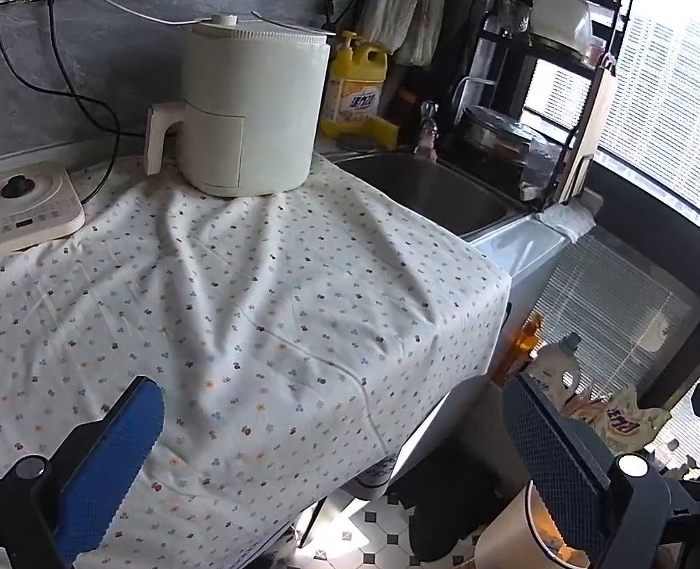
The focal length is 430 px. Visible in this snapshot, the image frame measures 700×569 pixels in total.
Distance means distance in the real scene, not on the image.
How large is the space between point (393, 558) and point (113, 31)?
1.43 metres

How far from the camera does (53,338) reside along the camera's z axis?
0.34 metres

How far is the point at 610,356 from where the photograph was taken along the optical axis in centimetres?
103.2

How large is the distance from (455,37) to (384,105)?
25.7cm

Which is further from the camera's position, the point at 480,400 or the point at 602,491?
the point at 480,400

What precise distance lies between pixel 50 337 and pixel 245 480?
0.775 ft

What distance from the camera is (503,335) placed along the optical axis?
35.46 inches

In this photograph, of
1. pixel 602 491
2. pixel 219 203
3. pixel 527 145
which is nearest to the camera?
pixel 602 491

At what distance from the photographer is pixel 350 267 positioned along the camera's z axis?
1.785ft

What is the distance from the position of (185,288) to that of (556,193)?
0.72 meters

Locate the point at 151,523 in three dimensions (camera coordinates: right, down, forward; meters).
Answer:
(-0.156, 0.196, 0.276)

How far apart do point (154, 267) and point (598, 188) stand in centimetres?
100.3

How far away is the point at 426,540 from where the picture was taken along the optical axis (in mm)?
1123

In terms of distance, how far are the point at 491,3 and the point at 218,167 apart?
2.518 feet

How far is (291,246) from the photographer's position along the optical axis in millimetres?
555

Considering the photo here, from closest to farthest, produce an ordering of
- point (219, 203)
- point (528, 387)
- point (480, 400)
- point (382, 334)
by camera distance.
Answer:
1. point (528, 387)
2. point (382, 334)
3. point (219, 203)
4. point (480, 400)

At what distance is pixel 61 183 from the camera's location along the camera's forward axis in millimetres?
511

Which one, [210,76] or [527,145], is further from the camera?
[527,145]

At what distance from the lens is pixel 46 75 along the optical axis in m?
0.48

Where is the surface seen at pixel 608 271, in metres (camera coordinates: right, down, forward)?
(0.684, -0.026, 0.975)

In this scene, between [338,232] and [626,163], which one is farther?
[626,163]

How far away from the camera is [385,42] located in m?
0.84

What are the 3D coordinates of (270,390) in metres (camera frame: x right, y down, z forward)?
(-0.070, 0.095, 0.368)
